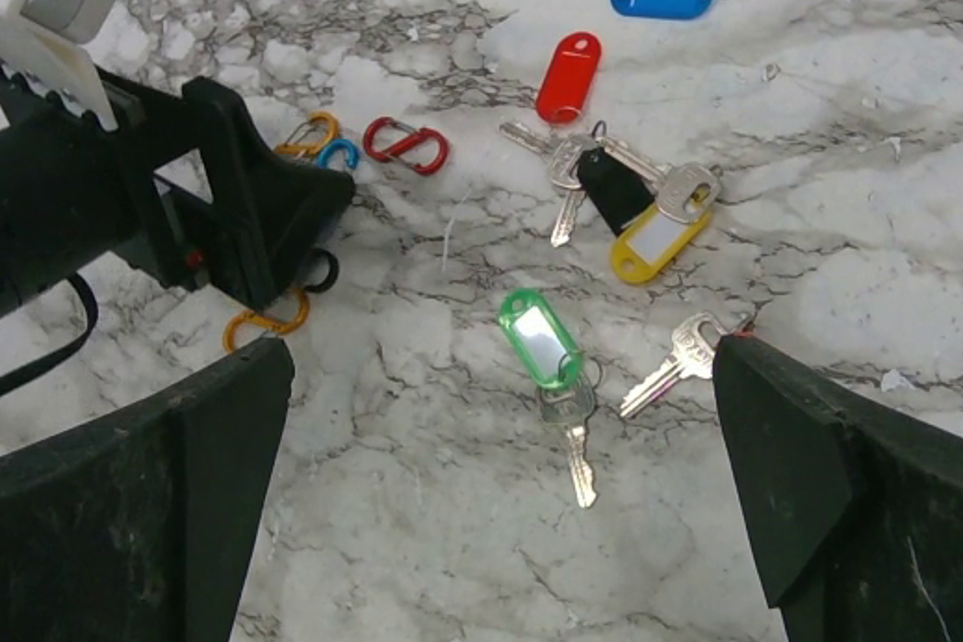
Q: If the photo is rotated 180 degrees, on which side of the red tag at (x=564, y=86) does the red clip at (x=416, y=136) appear, left or right?
A: right
Q: If this photo were flipped left to right, would the red clip appear to the right or left of the red tag at (x=564, y=86)?
A: right
